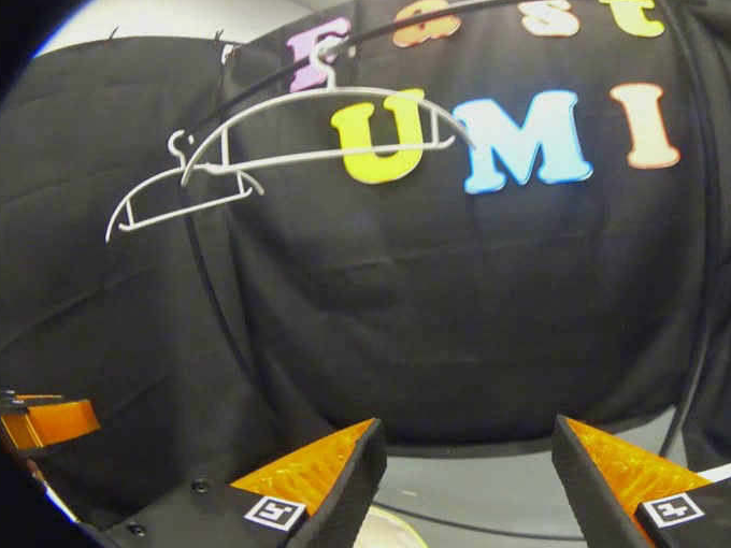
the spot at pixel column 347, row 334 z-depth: 1316 mm
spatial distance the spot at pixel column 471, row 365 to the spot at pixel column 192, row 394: 1202 mm
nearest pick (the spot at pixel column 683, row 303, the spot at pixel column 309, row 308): the spot at pixel column 683, row 303
